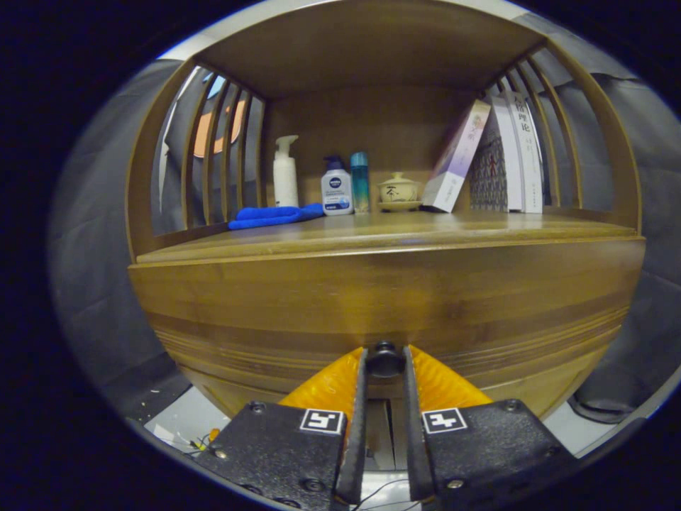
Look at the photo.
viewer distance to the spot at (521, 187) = 24.7 cm
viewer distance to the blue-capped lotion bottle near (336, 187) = 42.4 cm
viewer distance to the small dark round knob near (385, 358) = 11.8 cm
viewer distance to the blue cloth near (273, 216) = 35.1 cm
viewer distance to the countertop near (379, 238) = 12.9 cm
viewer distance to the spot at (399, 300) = 12.7 cm
